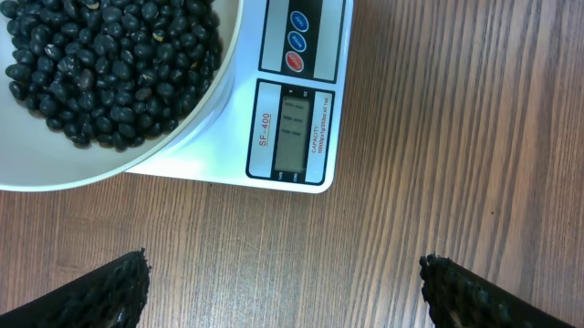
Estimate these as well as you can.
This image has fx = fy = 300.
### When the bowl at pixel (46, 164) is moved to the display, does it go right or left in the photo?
Right.

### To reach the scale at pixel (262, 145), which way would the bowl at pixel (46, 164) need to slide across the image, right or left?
Right.

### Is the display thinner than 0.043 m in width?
Yes.

